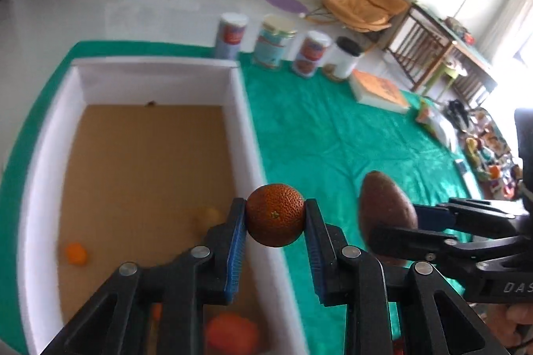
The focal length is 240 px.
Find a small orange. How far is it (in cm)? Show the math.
Position in the image: (275, 208)
Endpoints: (274, 184), (276, 247)
Size in the image = √((276 - 274)² + (247 - 184)²) = 63 px
True size ≈ 3.1 cm
Distance from the camera = focal length × true size / size in the image = 240 × 3.1 / 63 = 11.8 cm
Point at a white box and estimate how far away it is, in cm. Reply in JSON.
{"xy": [110, 80], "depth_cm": 34.6}
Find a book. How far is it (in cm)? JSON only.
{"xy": [371, 91], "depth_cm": 65.7}
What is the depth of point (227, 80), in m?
0.430
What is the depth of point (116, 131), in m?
0.365
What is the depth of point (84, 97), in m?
0.344
